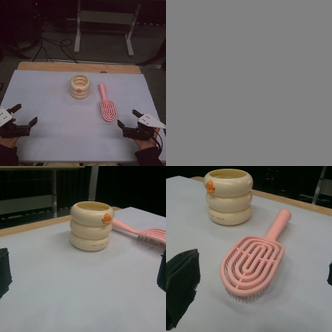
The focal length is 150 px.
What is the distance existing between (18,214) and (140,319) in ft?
7.224

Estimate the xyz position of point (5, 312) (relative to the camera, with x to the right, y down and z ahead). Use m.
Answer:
(-0.112, 0.093, 0.207)

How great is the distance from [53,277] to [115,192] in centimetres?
121.0

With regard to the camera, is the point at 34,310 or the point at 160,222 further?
the point at 160,222

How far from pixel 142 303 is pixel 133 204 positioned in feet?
3.520

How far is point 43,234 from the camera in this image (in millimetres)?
425

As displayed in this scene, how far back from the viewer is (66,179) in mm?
2248

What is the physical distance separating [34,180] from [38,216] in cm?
48.7

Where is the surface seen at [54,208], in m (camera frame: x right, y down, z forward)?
(-0.368, -0.528, 1.937)

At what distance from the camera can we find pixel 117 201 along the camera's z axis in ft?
4.332

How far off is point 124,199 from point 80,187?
142.1cm

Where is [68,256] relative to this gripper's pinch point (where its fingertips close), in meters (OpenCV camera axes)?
(-0.034, 0.009, 0.229)

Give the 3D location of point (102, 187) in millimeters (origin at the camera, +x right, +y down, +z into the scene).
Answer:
(183, -579, 1439)

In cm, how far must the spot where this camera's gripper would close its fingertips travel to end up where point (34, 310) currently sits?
15.1

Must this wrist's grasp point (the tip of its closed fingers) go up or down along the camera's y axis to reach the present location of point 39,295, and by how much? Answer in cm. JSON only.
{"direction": "down", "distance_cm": 6.9}

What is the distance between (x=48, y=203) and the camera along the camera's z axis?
1.900 metres

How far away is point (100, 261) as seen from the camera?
336mm

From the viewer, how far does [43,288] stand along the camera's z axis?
254mm

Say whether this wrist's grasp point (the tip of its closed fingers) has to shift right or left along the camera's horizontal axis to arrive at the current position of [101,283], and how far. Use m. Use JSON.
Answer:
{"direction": "right", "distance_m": 0.034}

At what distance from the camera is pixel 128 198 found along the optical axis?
1.209 meters

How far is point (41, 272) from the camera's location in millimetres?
287

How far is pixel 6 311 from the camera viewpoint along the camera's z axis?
0.686ft

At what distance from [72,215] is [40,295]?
0.187m

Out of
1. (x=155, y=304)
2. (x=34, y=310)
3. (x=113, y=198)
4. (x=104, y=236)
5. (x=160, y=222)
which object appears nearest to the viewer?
(x=34, y=310)

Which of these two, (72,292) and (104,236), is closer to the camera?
(72,292)

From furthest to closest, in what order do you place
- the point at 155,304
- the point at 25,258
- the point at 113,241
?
the point at 113,241 → the point at 25,258 → the point at 155,304

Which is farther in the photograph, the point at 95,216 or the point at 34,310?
the point at 95,216
